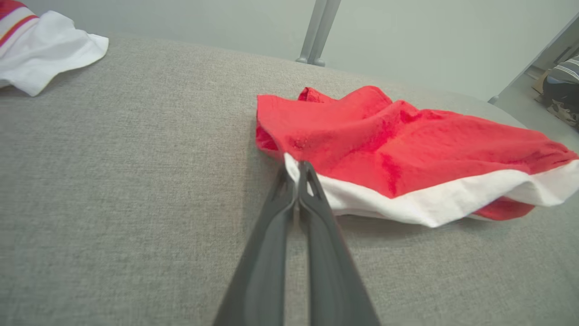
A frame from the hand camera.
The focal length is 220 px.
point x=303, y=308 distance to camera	12.2cm.
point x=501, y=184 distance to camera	15.2cm.
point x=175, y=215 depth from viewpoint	13.4cm.
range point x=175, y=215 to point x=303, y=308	9.3cm.
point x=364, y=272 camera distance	14.3cm.
